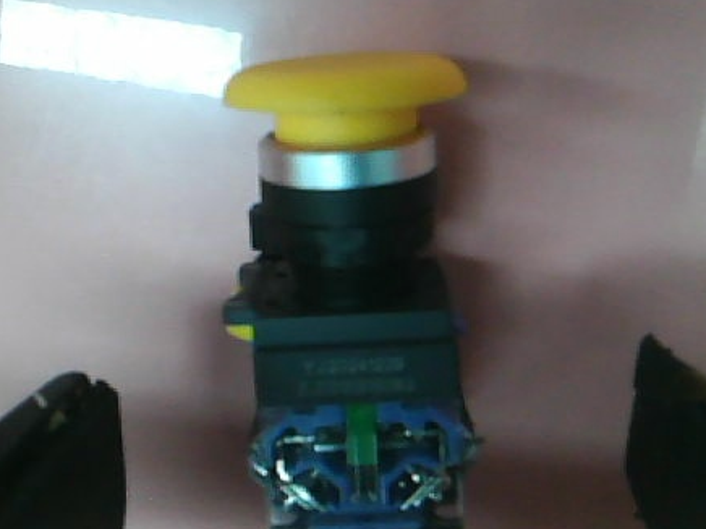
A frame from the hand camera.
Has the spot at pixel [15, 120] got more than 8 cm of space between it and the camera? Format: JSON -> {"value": true}
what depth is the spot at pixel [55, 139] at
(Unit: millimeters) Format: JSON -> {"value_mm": 154}
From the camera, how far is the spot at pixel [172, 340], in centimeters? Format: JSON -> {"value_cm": 16.5}
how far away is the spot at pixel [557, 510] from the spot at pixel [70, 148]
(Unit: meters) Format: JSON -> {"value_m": 0.126}
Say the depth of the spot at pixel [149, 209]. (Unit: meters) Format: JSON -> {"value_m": 0.158}
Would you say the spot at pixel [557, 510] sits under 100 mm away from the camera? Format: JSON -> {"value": false}
